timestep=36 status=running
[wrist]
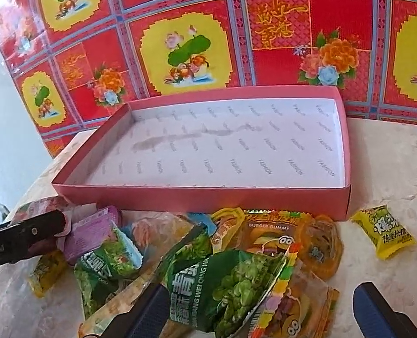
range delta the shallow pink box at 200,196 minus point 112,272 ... 1.5 inches
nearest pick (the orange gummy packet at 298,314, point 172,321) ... the orange gummy packet at 298,314
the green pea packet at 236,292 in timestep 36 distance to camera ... 4.9 inches
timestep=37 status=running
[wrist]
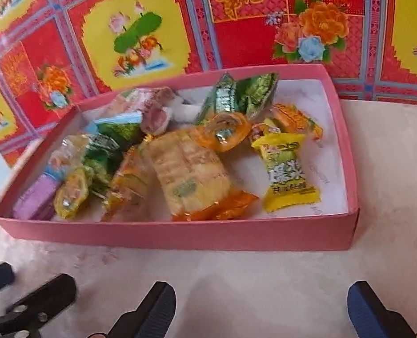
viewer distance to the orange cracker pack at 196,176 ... 6.2 inches
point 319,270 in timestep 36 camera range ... 5.5 inches
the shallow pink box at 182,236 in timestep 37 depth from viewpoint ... 5.3 inches
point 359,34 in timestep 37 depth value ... 7.5 inches
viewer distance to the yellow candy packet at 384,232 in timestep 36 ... 5.5 inches
